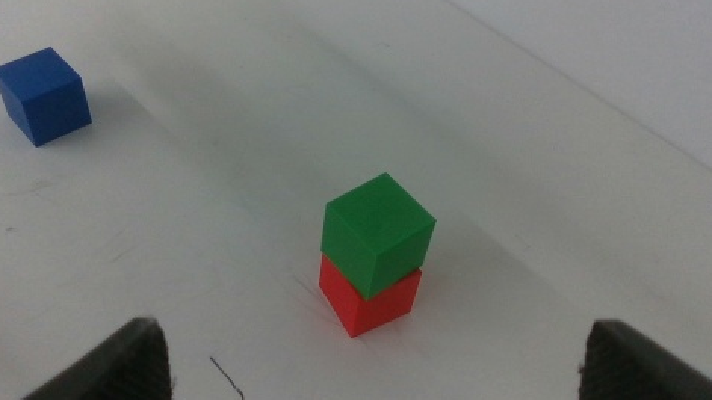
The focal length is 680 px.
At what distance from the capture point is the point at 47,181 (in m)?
0.534

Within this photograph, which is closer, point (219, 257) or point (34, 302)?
point (34, 302)

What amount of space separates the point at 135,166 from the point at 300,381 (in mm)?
232

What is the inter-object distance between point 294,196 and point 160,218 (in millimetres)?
106

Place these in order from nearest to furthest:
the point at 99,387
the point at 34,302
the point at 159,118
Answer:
the point at 99,387 < the point at 34,302 < the point at 159,118

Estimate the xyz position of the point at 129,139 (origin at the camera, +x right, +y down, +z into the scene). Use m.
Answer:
(-0.193, -0.052, 0.576)

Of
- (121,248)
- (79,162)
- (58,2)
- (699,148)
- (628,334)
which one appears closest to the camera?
(628,334)

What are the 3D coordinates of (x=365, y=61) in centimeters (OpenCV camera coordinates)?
(0.9, -14.1, 69.1)

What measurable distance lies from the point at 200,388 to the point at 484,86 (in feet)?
1.349

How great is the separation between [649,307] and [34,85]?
50.6 cm

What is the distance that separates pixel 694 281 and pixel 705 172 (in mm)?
137

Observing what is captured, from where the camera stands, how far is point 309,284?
19.71 inches

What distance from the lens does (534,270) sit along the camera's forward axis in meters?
0.538

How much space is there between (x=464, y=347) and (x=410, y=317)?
0.043 metres

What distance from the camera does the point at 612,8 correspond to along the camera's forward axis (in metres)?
0.643

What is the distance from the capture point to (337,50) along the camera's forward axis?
697mm

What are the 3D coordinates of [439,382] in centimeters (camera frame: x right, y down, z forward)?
(5.5, 12.2, 46.3)

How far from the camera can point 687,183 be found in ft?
2.064

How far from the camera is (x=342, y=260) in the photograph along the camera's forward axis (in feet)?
1.461

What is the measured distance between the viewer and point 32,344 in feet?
1.451

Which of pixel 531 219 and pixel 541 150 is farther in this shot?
pixel 541 150

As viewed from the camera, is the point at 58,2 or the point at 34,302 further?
the point at 58,2

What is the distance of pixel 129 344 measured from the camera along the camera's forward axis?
0.101 meters
